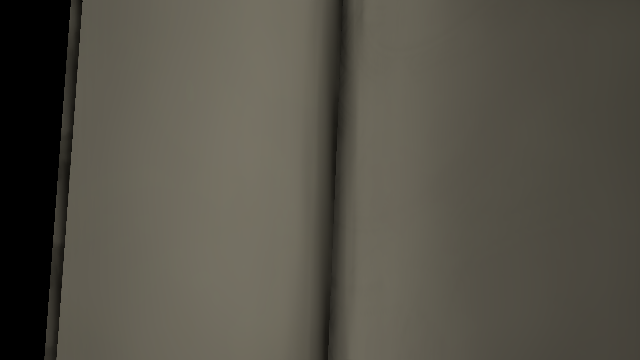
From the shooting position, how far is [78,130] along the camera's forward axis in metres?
1.384

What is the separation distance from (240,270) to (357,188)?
62.9 cm

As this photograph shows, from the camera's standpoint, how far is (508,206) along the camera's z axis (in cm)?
85.2

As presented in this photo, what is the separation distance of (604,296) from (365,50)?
1232mm

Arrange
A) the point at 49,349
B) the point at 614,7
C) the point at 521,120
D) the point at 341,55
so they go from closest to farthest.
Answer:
the point at 614,7
the point at 521,120
the point at 49,349
the point at 341,55

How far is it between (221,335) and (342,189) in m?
0.832

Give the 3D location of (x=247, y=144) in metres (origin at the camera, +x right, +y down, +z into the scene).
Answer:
(-0.325, -0.159, 1.624)

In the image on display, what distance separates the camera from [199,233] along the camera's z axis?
153.9 centimetres

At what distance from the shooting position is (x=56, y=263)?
138.9 centimetres

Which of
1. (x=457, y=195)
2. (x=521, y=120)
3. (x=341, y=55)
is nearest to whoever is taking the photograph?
(x=521, y=120)

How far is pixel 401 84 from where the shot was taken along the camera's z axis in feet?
4.243

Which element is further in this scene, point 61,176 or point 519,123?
point 61,176

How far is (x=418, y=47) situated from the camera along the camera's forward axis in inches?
47.73

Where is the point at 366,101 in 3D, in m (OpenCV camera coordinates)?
(0.196, -0.331, 1.528)

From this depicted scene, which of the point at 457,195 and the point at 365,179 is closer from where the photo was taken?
the point at 457,195

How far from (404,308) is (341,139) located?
0.840 metres

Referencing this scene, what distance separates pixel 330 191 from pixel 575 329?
1.182 m

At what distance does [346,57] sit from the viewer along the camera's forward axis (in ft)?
5.706

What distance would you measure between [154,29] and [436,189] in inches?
50.54

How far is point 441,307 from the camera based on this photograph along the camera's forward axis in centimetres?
104.1

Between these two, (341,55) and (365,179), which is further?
(341,55)

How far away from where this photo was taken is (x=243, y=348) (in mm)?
1596

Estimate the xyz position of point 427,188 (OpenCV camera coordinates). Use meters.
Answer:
(0.335, 0.026, 1.128)
